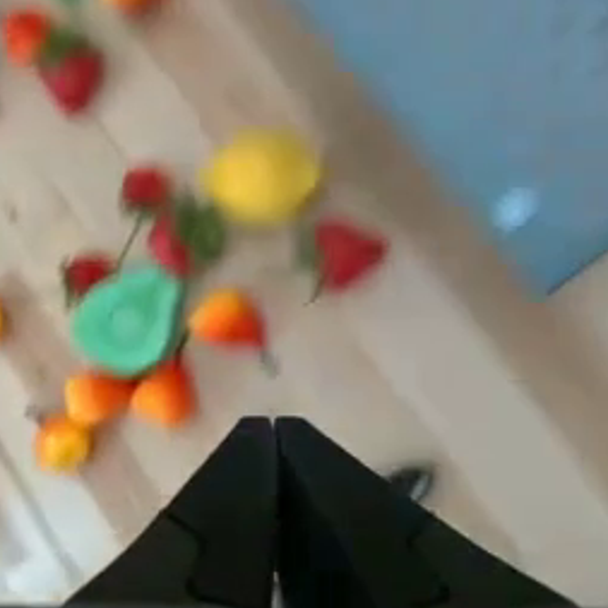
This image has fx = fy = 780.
<question>Suppose the yellow fruit at (260,179) is to be moved into the green fruit at (133,304)'s column of the photo. Is the needed shift toward the right?</question>
<answer>no</answer>
<question>If you trim the photo inward from its right edge, which gets cut off first, the yellow fruit at (260,179) or the green fruit at (133,304)?</question>
<answer>the yellow fruit</answer>
